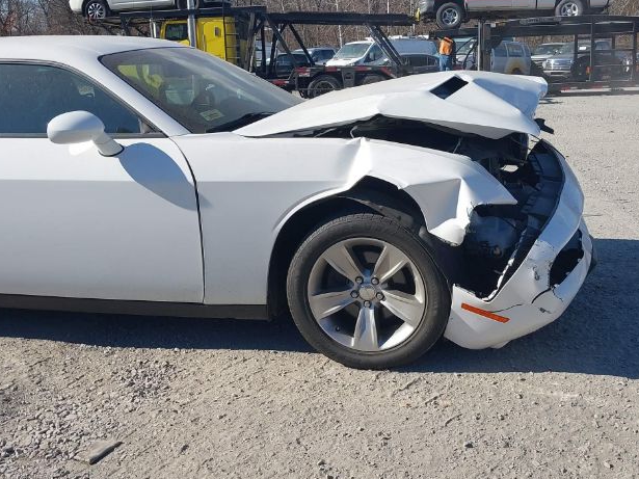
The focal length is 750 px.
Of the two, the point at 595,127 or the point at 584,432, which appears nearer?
the point at 584,432

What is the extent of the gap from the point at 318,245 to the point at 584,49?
60.6 ft

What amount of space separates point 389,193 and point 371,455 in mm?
1186

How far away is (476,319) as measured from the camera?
3304mm

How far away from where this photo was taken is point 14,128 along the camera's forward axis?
3.88 metres

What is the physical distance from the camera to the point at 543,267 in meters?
3.26

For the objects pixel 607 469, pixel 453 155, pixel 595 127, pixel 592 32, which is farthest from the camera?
pixel 592 32

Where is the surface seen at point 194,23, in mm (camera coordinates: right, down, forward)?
(-2901, -5035, 17434)

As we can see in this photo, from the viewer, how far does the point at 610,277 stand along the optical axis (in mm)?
4612

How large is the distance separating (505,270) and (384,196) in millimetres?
633

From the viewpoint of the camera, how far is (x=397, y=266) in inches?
134

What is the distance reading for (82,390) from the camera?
140 inches

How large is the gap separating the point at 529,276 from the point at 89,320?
2.56 meters

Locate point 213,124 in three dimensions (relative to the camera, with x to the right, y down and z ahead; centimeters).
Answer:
(-54, -59, 385)

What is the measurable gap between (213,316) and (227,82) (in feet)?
5.12

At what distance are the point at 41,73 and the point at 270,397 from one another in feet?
6.78

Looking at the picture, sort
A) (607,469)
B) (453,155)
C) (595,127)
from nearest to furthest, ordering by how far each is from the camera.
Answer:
(607,469), (453,155), (595,127)

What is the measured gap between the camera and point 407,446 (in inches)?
115

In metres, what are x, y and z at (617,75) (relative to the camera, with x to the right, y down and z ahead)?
(7.87, -4.33, 19.44)

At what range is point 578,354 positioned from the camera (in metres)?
3.59

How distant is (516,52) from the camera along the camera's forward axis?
20.2 m

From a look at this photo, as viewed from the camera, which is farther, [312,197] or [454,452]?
[312,197]

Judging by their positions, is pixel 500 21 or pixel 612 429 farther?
pixel 500 21
